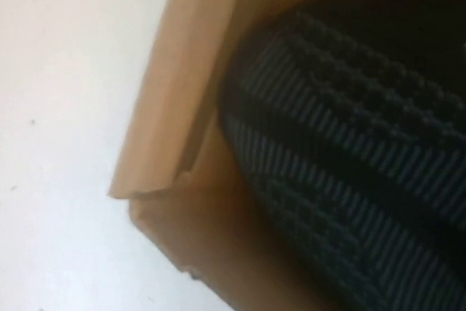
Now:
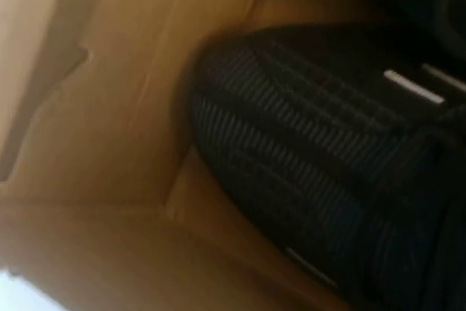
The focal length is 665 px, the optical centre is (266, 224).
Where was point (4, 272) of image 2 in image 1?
[186, 273]
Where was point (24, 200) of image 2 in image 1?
[209, 190]
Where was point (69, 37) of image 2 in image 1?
[255, 12]
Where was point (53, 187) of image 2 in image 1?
[238, 174]
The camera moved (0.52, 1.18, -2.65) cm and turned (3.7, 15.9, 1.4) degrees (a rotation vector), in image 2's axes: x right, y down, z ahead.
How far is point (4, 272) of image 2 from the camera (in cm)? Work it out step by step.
Same point in image 1: (186, 273)
Lens distortion: small
Corrected for the turn = (186, 273) rotated by (-3.7, -15.9, -1.4) degrees = (-12, 327)
Shift in y = 327 - 272 = 55 px
Pixels from centre = 327 - 224 = 103 px
Depth = (focal length · move down - pixels from centre · move ahead) / shift = (665 · 1.18 - 103 · (-2.65)) / 55 = (784.7 - (-272.95)) / 55 = 1057.65 / 55 = 19.2 cm
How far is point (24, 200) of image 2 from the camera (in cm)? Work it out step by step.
Same point in image 1: (209, 190)
Lens distortion: small
Corrected for the turn = (209, 190) rotated by (-3.7, -15.9, -1.4) degrees = (13, 236)
Shift in y = 236 - 200 = 36 px
Pixels from centre = 236 - 224 = 12 px
Depth = (focal length · move down - pixels from centre · move ahead) / shift = (665 · 1.18 - 12 · (-2.65)) / 36 = (784.7 - (-31.8)) / 36 = 816.5 / 36 = 22.7 cm
